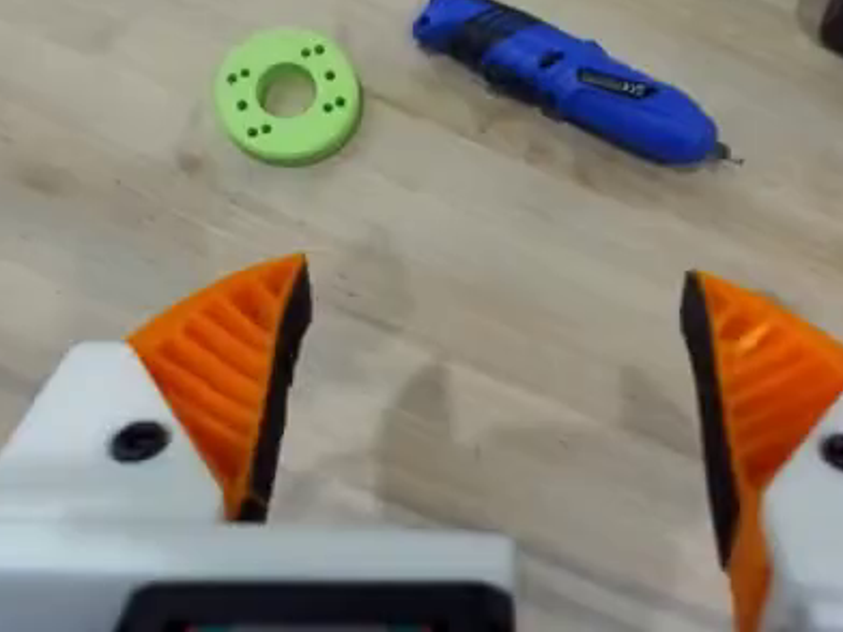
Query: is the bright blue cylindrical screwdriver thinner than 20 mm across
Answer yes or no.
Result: no
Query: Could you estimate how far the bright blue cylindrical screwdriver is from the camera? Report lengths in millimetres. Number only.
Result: 490
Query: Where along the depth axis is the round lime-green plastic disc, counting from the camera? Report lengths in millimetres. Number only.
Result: 508
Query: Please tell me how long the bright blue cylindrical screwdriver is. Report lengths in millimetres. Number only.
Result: 221
